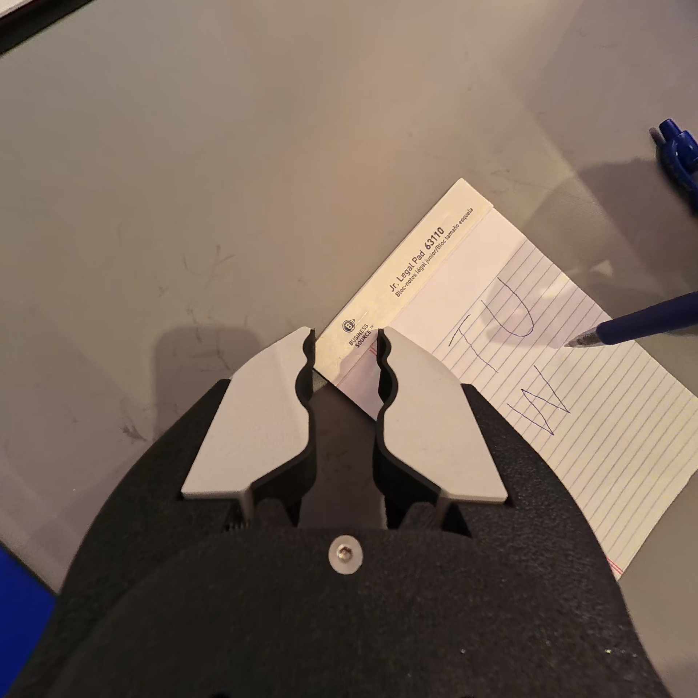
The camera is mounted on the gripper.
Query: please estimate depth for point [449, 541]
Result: 5.1 centimeters
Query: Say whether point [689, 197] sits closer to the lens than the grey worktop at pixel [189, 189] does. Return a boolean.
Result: False
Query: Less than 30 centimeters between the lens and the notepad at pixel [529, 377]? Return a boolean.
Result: True
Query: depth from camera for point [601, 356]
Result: 16.1 centimeters
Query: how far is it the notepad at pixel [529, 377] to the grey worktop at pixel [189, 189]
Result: 19.8 centimeters
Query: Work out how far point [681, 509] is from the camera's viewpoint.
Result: 16.3 centimeters
